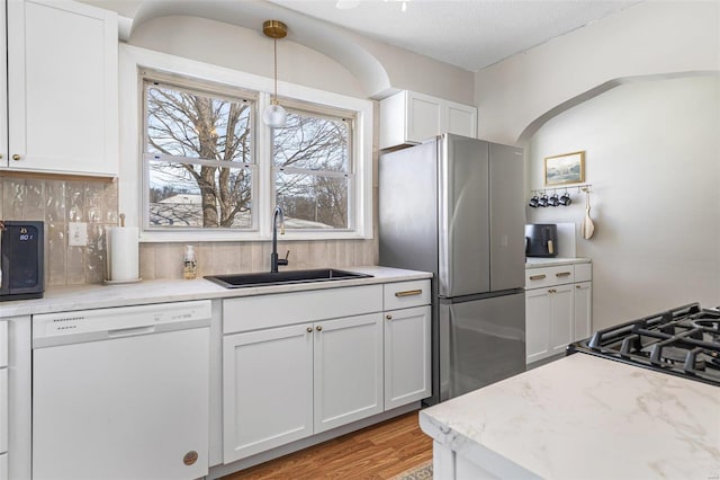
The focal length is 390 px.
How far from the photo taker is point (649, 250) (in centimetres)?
340

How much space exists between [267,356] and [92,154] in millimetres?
1264

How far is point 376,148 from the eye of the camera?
10.3 ft

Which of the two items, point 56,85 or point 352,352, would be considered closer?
point 56,85

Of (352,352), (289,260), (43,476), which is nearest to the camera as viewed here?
(43,476)

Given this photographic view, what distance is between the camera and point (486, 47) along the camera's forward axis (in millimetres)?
3049

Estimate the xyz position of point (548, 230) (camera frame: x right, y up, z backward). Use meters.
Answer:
(1.88, 0.10, -3.93)

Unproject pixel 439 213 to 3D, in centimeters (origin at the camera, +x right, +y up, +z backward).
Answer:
(52, 17, -259)

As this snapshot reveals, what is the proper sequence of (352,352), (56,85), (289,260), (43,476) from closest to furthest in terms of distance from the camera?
1. (43,476)
2. (56,85)
3. (352,352)
4. (289,260)

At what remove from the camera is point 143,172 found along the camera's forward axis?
2.29 m

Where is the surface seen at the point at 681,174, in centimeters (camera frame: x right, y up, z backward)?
(263, 54, -322)

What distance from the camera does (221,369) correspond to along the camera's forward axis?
1864 millimetres

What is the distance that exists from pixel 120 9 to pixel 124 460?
207 centimetres

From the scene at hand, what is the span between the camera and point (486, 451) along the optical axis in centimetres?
55

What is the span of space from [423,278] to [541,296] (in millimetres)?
1327

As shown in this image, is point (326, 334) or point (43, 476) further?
point (326, 334)

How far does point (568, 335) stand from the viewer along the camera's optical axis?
3541 mm

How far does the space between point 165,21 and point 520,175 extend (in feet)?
8.32

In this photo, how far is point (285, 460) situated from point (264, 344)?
66cm

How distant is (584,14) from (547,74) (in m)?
0.48

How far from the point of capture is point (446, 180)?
2.55 metres

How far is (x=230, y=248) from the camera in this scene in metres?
2.51

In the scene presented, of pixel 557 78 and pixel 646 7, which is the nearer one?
pixel 646 7
